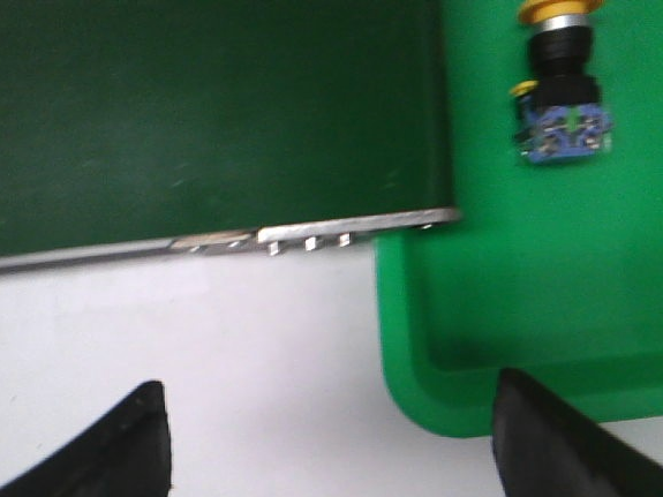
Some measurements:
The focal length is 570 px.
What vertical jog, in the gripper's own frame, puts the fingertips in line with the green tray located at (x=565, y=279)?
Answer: 37 mm down
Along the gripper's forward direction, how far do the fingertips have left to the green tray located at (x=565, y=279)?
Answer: 167 mm
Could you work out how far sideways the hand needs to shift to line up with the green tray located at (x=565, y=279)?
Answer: 115 mm to the right
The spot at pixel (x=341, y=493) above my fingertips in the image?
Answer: no
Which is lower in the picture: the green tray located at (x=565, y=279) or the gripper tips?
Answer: the gripper tips
